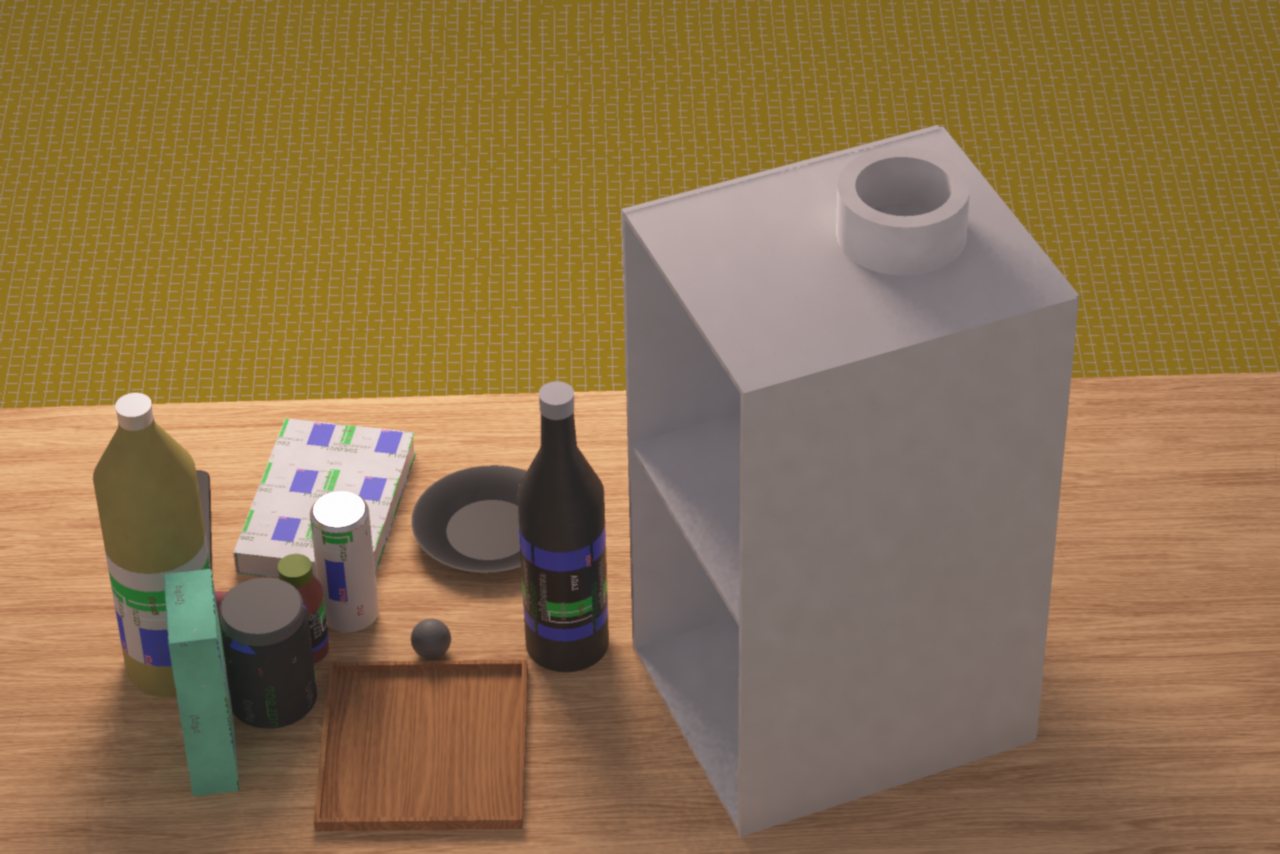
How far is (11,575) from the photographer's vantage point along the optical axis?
3.051 metres

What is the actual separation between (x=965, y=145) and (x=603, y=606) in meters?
1.977

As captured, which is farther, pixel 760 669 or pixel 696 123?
pixel 696 123

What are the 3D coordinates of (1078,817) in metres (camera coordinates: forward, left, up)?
(2.809, -0.376, -0.335)

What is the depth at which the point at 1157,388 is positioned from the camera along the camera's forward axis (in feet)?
10.568

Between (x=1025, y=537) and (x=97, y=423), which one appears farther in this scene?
(x=97, y=423)

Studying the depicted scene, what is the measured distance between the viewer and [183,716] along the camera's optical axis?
109.23 inches

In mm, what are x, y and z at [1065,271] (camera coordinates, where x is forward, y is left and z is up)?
(4529, -588, 215)

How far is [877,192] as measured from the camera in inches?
103.00

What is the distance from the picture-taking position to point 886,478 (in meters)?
2.584

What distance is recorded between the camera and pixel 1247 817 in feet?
9.206

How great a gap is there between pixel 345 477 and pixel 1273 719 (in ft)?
2.919

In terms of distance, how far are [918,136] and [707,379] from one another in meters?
0.276

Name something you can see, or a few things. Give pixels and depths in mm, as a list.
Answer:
- can (345, 560): 2922 mm
- plate (471, 519): 3091 mm

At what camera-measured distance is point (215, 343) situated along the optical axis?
4443 millimetres

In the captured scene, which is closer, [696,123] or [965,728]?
[965,728]

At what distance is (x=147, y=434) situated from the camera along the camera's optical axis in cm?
276.3

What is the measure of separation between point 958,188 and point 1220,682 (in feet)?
2.003
